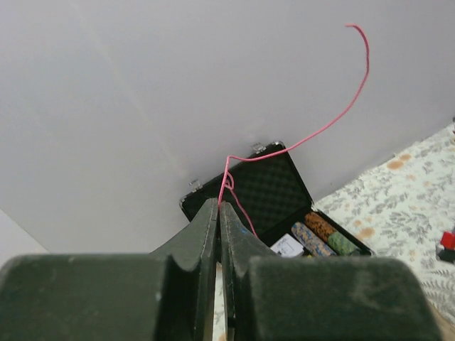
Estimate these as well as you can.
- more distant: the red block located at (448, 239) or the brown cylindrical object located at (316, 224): the brown cylindrical object
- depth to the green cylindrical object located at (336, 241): 61 cm
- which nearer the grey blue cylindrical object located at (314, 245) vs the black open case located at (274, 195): the grey blue cylindrical object
